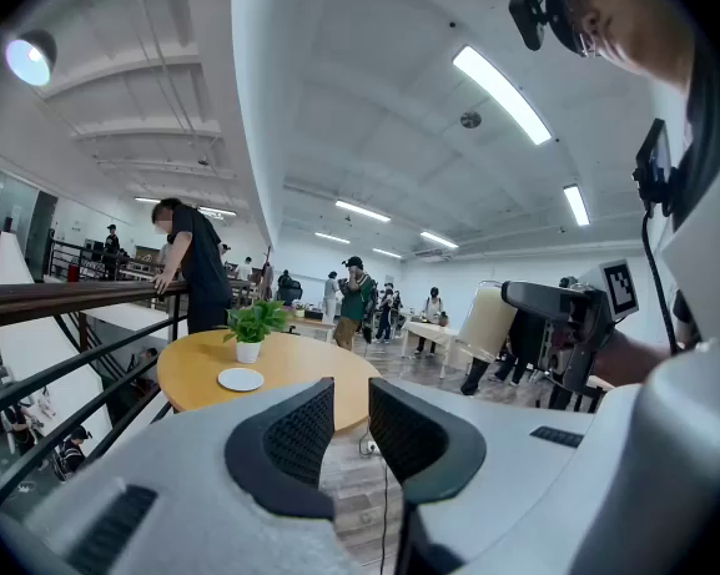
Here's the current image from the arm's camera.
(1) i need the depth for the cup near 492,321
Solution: 196 mm.
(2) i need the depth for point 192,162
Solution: 2891 mm.
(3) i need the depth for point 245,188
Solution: 1893 mm.
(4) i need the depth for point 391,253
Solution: 6221 mm.
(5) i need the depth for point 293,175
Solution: 3740 mm.
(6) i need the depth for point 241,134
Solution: 1042 mm.
